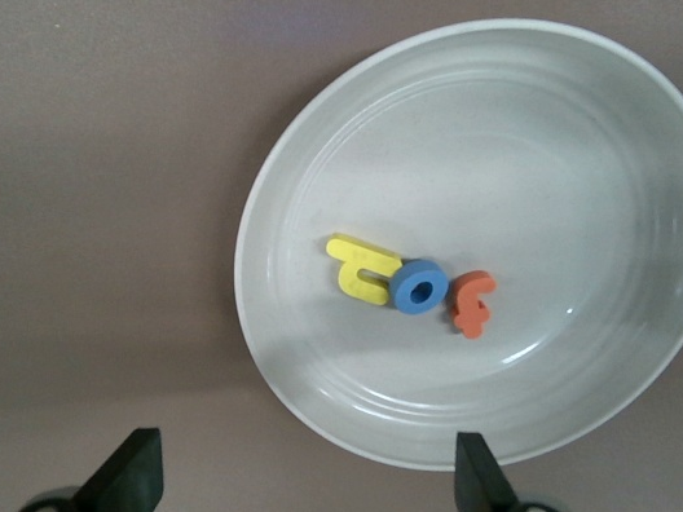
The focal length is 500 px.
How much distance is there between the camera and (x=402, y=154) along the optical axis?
0.670ft

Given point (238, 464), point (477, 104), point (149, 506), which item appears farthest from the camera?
point (238, 464)

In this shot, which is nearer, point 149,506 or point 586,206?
point 149,506

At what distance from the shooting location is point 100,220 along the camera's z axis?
0.711ft

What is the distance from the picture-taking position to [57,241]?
220mm

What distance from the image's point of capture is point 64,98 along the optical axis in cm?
19.9

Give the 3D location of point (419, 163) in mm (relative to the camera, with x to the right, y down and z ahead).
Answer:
(32, -38, 206)

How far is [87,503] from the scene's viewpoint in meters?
0.113

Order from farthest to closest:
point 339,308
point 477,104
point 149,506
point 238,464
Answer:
point 238,464 > point 339,308 > point 477,104 > point 149,506

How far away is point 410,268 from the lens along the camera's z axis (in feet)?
0.707

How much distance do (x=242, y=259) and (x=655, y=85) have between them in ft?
0.545

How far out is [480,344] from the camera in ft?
0.781

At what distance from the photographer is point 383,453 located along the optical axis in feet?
0.782

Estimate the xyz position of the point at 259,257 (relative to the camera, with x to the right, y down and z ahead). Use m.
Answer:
(-0.034, 0.001, 0.206)

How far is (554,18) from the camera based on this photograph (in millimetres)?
191

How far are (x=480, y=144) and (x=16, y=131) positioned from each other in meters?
0.189

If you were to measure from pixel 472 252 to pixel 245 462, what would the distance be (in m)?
0.163

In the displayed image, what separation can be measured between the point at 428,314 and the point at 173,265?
11.8 centimetres

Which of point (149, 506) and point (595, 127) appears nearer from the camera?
point (149, 506)

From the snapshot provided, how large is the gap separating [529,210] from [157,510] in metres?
0.253

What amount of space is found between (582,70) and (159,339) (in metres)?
0.214

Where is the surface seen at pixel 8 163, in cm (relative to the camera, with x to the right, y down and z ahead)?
(-13.8, -3.8, 20.7)

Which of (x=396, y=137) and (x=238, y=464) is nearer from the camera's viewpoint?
(x=396, y=137)
